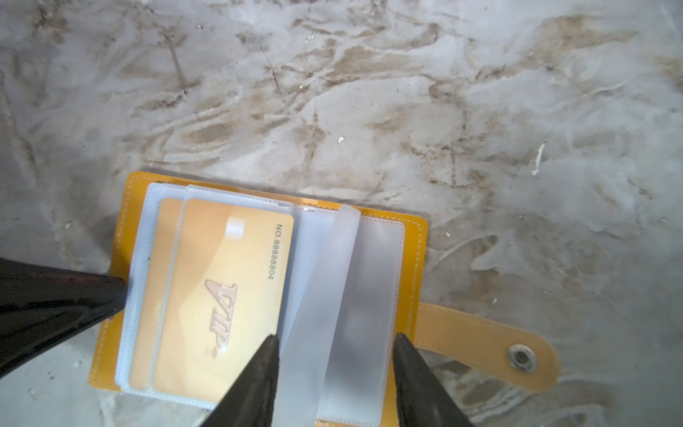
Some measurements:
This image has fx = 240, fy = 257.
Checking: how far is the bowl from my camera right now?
I don't see the bowl anywhere in the frame.

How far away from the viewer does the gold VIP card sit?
I'd say 115 millimetres.

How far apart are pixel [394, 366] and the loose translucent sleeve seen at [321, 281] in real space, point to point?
approx 45 millimetres

